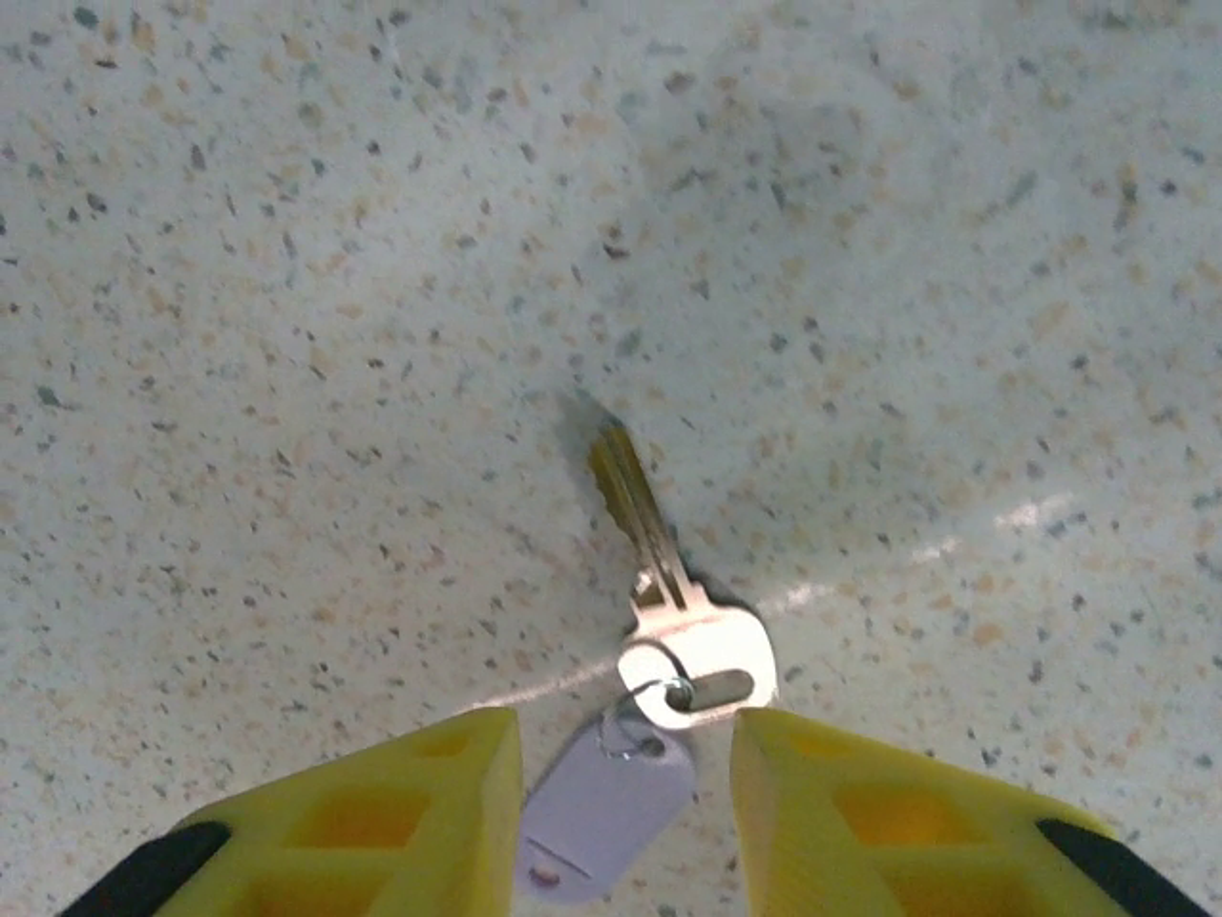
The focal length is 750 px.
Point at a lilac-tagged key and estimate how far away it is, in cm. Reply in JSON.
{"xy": [621, 778], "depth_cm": 13.3}
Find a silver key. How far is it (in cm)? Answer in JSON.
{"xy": [690, 639], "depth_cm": 12.0}
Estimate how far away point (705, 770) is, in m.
0.129
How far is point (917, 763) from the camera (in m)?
0.074
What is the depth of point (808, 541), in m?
0.112
